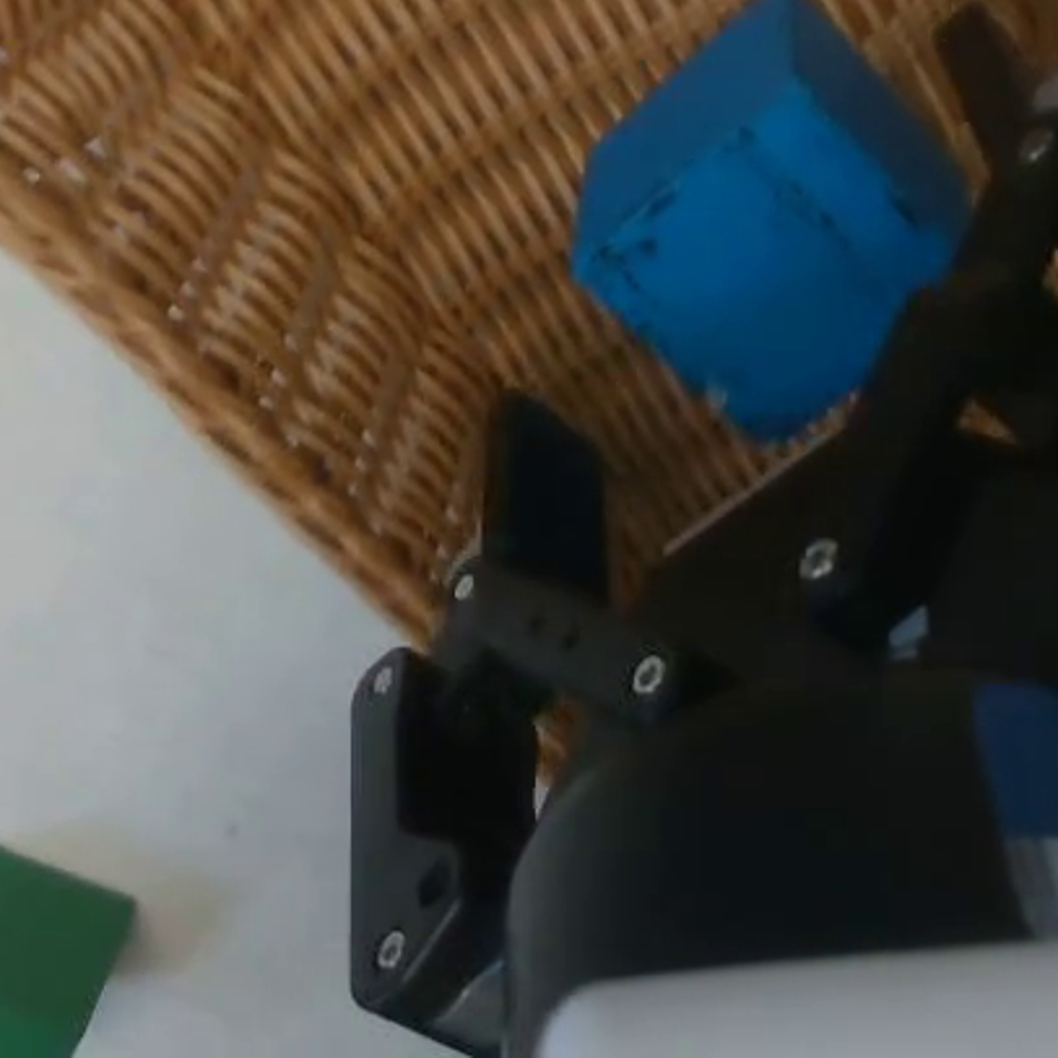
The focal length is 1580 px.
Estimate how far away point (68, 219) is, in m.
0.270
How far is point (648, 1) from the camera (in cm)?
28.8
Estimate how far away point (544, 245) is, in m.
0.318
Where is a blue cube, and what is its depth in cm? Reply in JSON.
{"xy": [768, 237], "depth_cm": 25.4}
